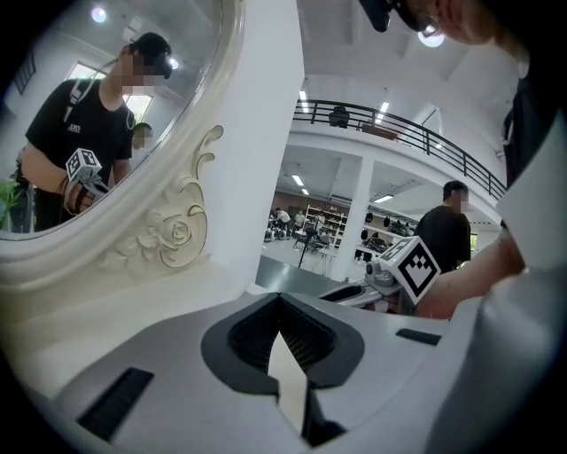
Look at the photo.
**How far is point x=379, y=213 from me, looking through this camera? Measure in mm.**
2459 mm

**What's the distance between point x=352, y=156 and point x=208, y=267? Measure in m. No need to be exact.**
2.75 m

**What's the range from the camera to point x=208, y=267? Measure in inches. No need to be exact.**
12 in

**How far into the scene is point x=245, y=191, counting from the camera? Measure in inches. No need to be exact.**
17 in

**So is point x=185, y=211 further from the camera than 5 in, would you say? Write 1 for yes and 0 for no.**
1

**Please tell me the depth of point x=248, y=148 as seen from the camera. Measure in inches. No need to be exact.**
15 in

